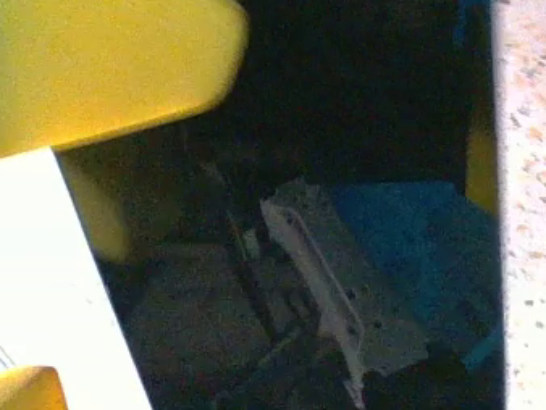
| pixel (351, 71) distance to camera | 3.9 in |
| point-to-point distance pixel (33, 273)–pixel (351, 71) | 8.0 in |
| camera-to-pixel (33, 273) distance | 10.5 in |
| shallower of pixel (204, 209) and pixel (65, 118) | pixel (65, 118) |
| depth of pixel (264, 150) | 4.2 in |
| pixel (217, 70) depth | 3.5 in |
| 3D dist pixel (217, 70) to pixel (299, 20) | 0.6 in |
